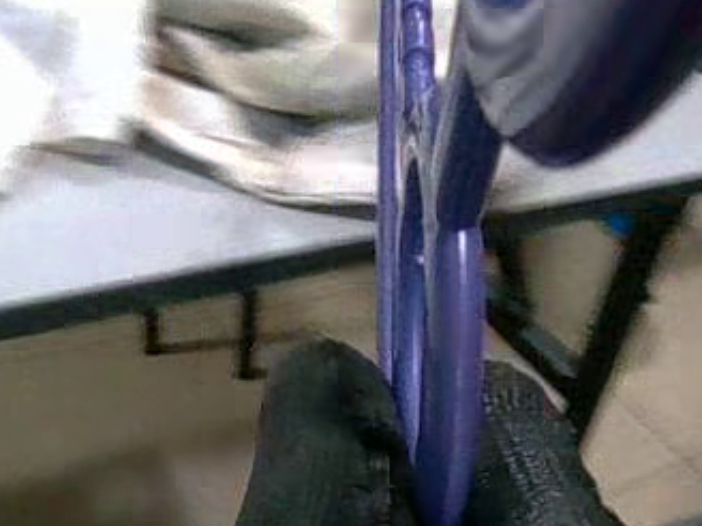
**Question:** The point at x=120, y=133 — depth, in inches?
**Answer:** Approximately 14.7 in.

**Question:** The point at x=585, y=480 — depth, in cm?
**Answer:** Roughly 6.9 cm.

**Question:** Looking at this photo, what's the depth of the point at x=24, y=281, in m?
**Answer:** Maybe 0.304 m.

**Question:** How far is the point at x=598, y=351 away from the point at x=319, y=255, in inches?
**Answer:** About 14.8 in apart.

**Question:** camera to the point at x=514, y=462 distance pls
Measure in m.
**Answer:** The camera is 0.067 m from the point at x=514, y=462.

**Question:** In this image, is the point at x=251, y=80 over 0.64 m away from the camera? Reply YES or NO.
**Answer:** NO.

